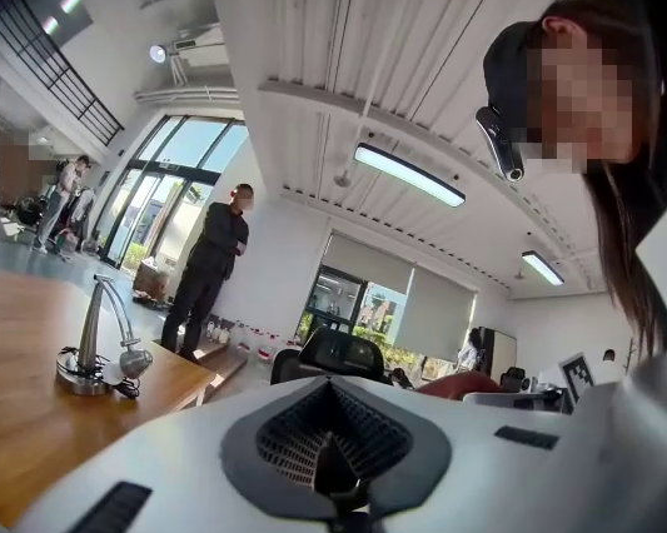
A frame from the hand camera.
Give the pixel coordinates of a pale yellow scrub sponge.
Not in the image

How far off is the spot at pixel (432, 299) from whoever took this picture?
Around 3.7 m

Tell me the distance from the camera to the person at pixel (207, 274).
Around 1.5 m

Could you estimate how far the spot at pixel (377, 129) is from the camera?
Around 1.6 m

